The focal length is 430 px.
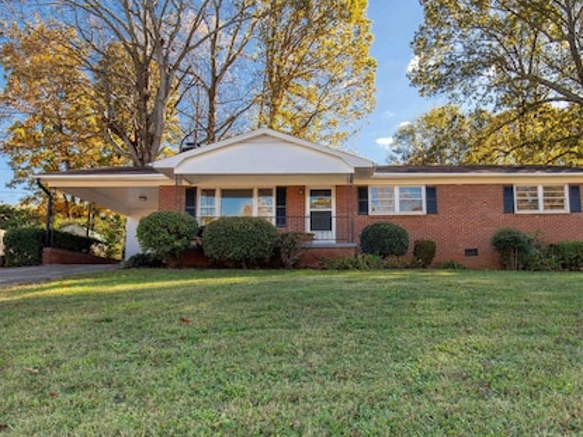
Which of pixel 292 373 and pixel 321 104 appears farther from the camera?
pixel 321 104

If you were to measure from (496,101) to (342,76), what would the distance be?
7243mm

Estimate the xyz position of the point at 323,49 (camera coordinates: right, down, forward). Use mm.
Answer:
(1558, -7634, 20043)

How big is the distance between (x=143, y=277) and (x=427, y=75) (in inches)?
582

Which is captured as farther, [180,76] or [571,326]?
[180,76]

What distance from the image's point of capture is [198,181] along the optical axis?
14090 millimetres

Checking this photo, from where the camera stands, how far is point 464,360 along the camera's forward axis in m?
3.10

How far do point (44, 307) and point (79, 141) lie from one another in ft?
54.3

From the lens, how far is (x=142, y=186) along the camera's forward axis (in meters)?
14.5

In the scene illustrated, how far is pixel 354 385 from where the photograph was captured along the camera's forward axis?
9.05 ft

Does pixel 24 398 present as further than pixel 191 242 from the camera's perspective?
No

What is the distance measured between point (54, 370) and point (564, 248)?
42.2 feet

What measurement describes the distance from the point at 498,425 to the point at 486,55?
18.5 m

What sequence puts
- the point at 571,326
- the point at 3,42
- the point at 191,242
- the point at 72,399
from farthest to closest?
the point at 3,42 → the point at 191,242 → the point at 571,326 → the point at 72,399

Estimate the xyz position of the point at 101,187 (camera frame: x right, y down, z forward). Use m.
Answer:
(-5.79, -0.93, 14.42)

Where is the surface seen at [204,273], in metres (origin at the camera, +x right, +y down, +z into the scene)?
(-1.83, 1.19, 9.60)

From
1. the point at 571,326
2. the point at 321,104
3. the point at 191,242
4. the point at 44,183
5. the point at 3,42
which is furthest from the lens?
the point at 321,104

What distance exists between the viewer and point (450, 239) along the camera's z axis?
1304cm

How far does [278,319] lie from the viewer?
15.2ft

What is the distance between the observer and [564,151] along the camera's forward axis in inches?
720

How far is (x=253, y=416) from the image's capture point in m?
2.41

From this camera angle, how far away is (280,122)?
835 inches

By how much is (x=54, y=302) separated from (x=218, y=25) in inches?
636
